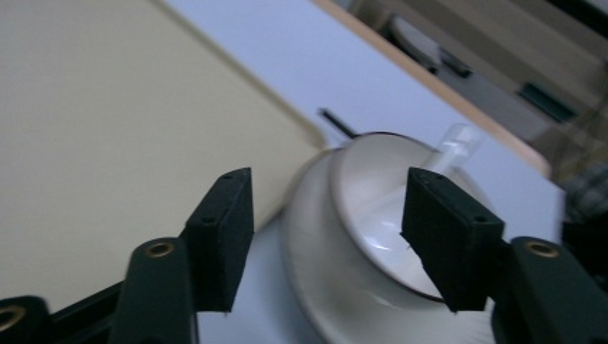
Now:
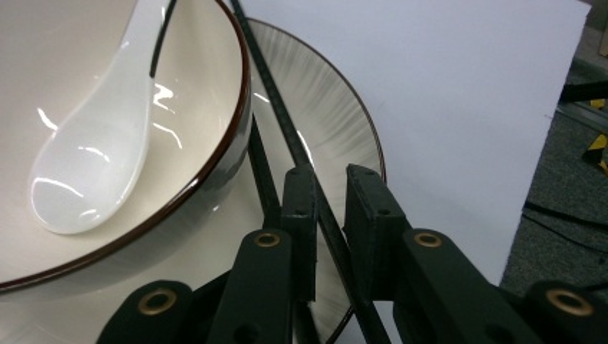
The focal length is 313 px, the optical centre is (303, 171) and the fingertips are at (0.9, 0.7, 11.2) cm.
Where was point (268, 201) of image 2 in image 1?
[463, 279]
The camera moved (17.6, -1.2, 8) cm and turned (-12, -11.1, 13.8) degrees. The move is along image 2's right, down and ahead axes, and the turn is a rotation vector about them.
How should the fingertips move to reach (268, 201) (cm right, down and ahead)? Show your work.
Match in image 1: (463, 279)
Lens distortion: small
With the camera's turn undone = (463, 279) rotated by (12, 11.1, -13.8) degrees = (557, 168)
Disparity in x = 557 − 268 = 289 px
Pixels from centre = 557 − 303 = 254 px
Depth = (focal length × move right − pixels from centre × move ahead) ÷ disparity = (313 × 17.6 − 254 × 8) ÷ 289 = (5508.8 − 2032) ÷ 289 = 3476.8 ÷ 289 = 12.0 cm
Right of the camera = (x − centre x) × depth ÷ focal length = (268 − 303) × 12.0 ÷ 313 = -1.3 cm
Down from the camera = (y − centre y) × depth ÷ focal length = (201 − 171) × 12.0 ÷ 313 = 1.2 cm
From the fingertips = (right, down, depth) − fingertips = (-1.3, 1.2, 12.0) − (0.9, 0.7, 11.2) = (-2.2, 0.5, 0.8) cm
Would closing now pinch that exact spot? maybe
